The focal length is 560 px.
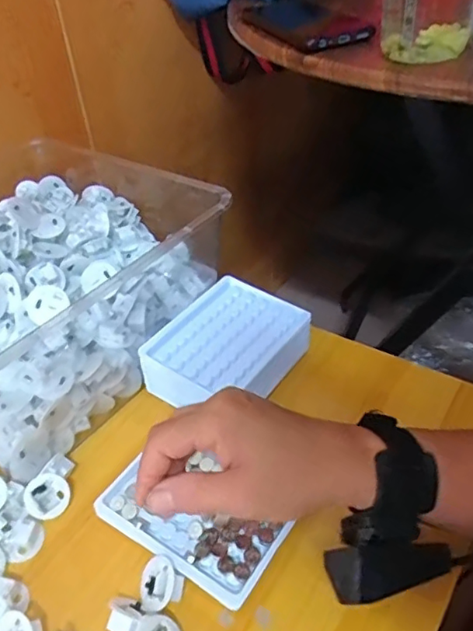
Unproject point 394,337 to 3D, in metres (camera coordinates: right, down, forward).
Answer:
(0.239, 0.034, 0.865)

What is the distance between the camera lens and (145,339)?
19.70 inches

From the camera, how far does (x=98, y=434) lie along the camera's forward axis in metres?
0.48

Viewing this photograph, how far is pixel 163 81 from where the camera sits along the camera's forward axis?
0.83 meters

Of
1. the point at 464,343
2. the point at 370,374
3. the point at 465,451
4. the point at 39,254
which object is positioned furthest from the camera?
the point at 464,343

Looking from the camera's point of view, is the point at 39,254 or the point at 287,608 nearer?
the point at 287,608

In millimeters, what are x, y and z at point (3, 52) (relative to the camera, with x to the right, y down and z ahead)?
(-257, -290, 613)

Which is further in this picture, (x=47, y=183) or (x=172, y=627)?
(x=47, y=183)

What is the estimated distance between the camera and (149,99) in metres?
0.83

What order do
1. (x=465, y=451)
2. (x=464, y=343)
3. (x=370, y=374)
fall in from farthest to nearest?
1. (x=464, y=343)
2. (x=370, y=374)
3. (x=465, y=451)

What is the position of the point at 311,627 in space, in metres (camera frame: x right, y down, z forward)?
(0.047, 0.196, 0.357)

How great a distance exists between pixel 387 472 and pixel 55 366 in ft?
0.86

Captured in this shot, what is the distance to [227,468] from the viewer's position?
316 millimetres

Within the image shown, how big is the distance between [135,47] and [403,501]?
68.1 centimetres

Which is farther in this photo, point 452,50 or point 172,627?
point 452,50

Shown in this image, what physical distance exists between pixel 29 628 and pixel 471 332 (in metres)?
1.09

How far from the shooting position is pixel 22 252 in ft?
1.61

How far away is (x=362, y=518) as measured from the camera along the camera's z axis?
326mm

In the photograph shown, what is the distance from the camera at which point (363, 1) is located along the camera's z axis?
62.1 cm

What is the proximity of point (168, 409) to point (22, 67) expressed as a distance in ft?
1.41

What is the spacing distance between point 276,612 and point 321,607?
29 millimetres

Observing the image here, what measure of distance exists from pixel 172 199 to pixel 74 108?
9.86 inches

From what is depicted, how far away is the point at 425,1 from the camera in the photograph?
1.622 ft
